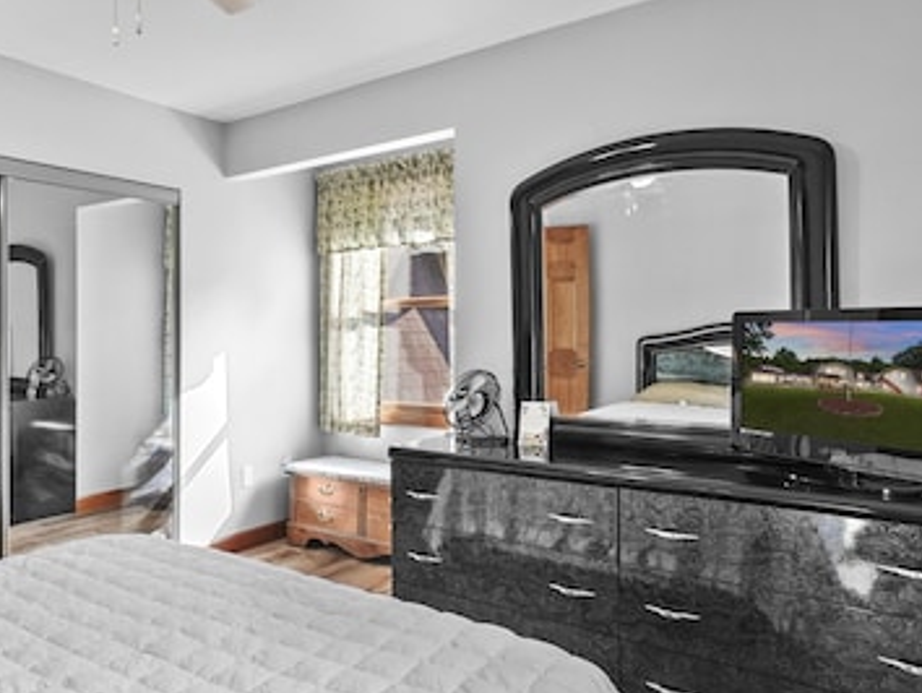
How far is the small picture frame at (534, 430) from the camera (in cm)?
292.4
